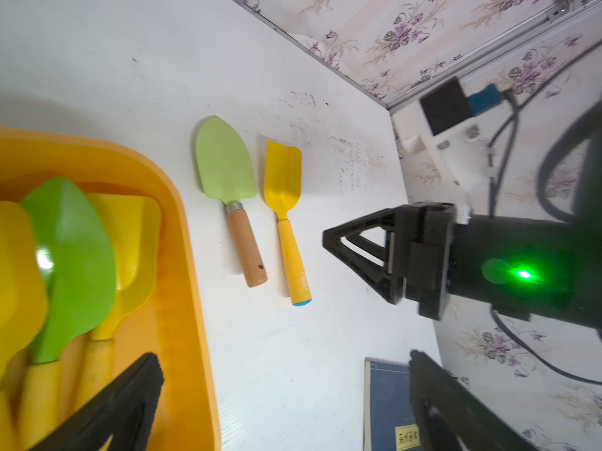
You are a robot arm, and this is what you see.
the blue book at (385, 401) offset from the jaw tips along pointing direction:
0.19 meters
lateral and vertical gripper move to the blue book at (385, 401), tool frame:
right: 0.16 meters, down: 0.35 meters
